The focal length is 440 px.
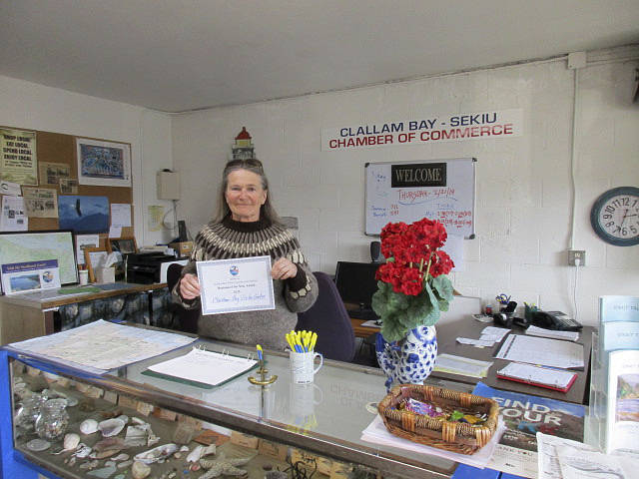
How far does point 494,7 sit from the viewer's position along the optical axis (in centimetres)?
229

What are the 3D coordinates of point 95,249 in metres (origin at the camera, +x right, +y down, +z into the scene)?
(-2.12, 0.10, 4.12)

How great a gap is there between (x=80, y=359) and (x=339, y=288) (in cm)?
252

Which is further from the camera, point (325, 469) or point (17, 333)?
point (17, 333)

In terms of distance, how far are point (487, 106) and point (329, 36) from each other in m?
1.33

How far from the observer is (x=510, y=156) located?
3.18m

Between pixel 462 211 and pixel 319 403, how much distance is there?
103 inches

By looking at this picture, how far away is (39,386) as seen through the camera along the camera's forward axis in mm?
1489

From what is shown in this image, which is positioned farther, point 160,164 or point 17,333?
point 160,164

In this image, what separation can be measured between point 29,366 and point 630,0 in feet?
10.3

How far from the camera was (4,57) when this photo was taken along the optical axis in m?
3.07

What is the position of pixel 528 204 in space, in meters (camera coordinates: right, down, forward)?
(1.51, -0.26, 3.14)

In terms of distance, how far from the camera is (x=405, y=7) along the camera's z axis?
90.8 inches

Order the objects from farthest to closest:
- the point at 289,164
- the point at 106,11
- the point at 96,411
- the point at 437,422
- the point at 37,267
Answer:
the point at 289,164, the point at 37,267, the point at 106,11, the point at 96,411, the point at 437,422

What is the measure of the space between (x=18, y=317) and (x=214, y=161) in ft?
7.57

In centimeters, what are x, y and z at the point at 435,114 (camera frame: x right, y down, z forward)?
(92, -99, 344)

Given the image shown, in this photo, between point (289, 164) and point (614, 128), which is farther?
point (289, 164)

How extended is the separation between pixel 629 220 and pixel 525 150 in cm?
80

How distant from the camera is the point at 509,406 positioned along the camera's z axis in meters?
1.05

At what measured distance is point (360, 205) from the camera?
12.5 ft

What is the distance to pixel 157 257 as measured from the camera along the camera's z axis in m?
3.85

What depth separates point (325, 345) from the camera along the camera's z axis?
2367mm

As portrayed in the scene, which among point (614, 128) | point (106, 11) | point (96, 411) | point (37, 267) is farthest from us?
point (37, 267)
